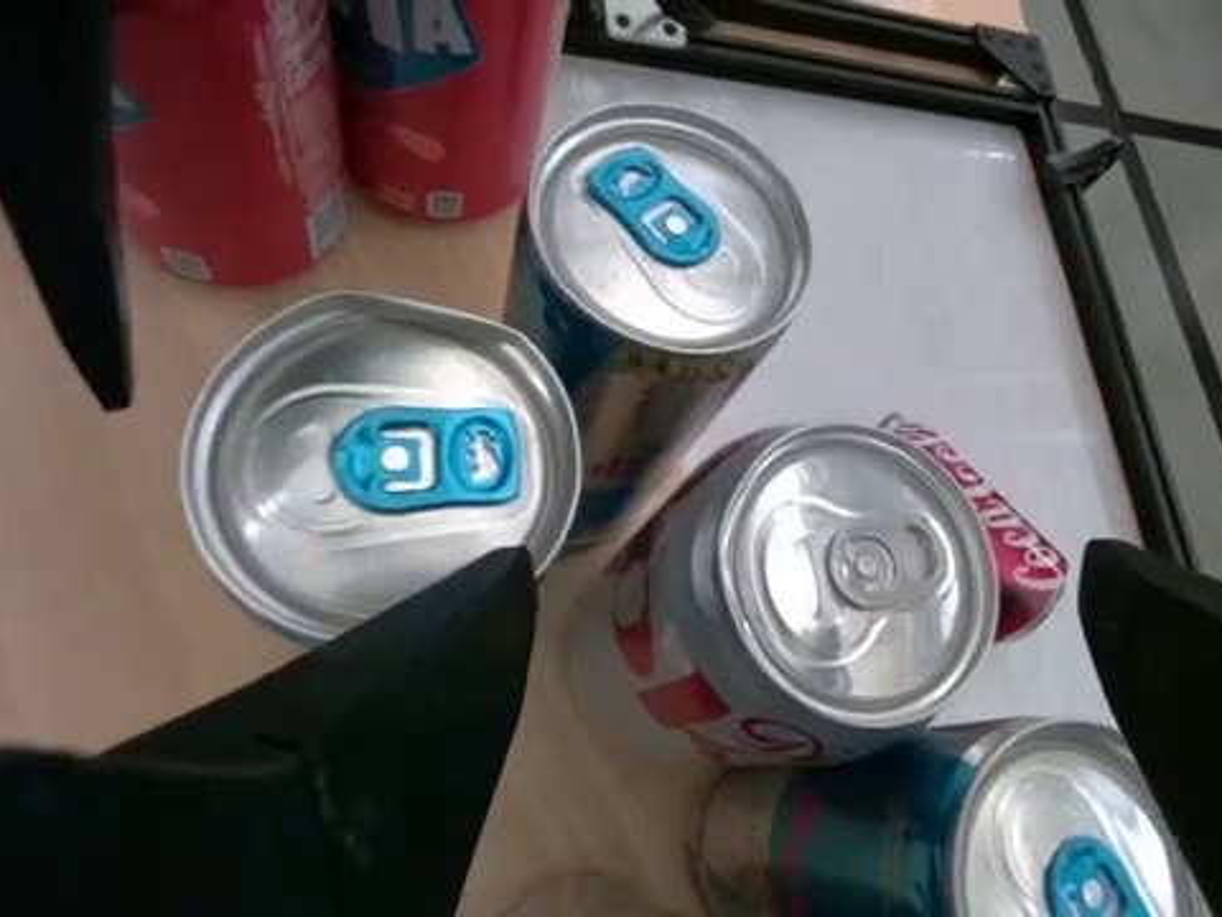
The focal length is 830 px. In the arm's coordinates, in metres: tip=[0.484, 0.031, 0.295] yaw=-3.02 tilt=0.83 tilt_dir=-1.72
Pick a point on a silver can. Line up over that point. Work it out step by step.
Silver can: pixel (785, 627)
Spot straight below the gripper: (743, 639)
Error right in the picture ≈ 0.007 m
Error up in the picture ≈ 0.002 m
Picture right, in the arm's axes = (cos(yaw), sin(yaw)) = (cos(-3.02), sin(-3.02)) = (-0.993, -0.121)
Picture up, in the arm's axes = (-sin(yaw), cos(yaw)) = (0.121, -0.993)
Move = error right · picture right + error up · picture up = 0.007 · (-0.993, -0.121) + 0.002 · (0.121, -0.993) = (-0.007, -0.003) m
Target = tip + move = (0.484, 0.031) + (-0.007, -0.003) = (0.477, 0.028) m
Distance to move = √((-0.007)² + (-0.003)²) = 0.008 m
Lined up before the move (within 0.02 m)? 0.008 < 0.02, so yes
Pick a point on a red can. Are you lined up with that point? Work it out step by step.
Red can: pixel (230, 156)
Spot straight below the gripper: (743, 639)
Error right in the picture ≈ -0.113 m
Error up in the picture ≈ 0.117 m
Picture right, in the arm's axes = (cos(yaw), sin(yaw)) = (cos(-3.02), sin(-3.02)) = (-0.993, -0.121)
Picture up, in the arm's axes = (-sin(yaw), cos(yaw)) = (0.121, -0.993)
Move = error right · picture right + error up · picture up = -0.113 · (-0.993, -0.121) + 0.117 · (0.121, -0.993) = (0.126, -0.103) m
Target = tip + move = (0.484, 0.031) + (0.126, -0.103) = (0.610, -0.072) m
Distance to move = √(0.126² + (-0.103)²) = 0.163 m
Lined up (within 0.02 m)? 0.163 ≥ 0.02, so no
